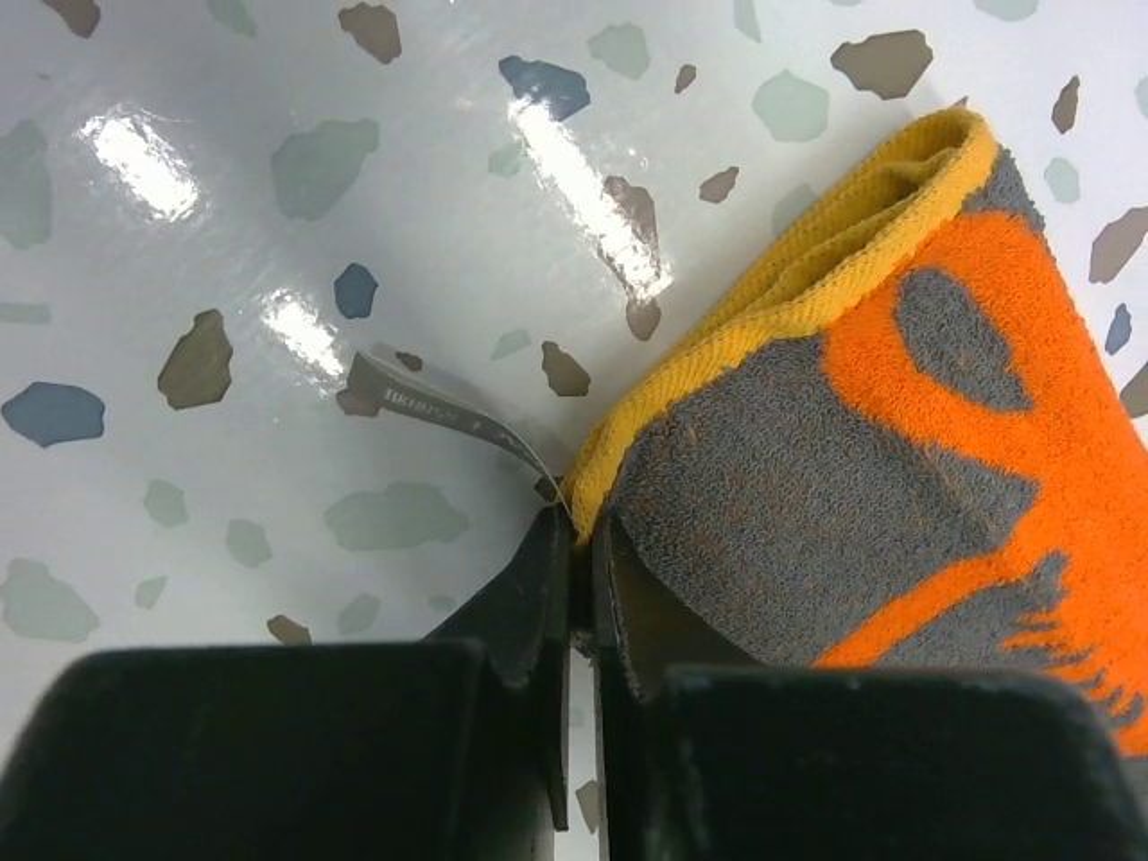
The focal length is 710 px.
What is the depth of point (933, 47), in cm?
13.4
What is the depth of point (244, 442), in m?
0.13
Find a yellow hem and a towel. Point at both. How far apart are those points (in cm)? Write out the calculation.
Yellow hem: at (910, 187), depth ≈ 13.2 cm
Towel: at (883, 467), depth ≈ 15.0 cm
Difference in the image plane ≈ 5.3 cm
Depth difference = 15.0 - 13.2 = 1.8 cm
Total distance = sqrt(difference in the image plane^2 + depth difference^2) = sqrt(5.3^2 + 1.8^2) = 5.6 cm
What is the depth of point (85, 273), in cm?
11.7
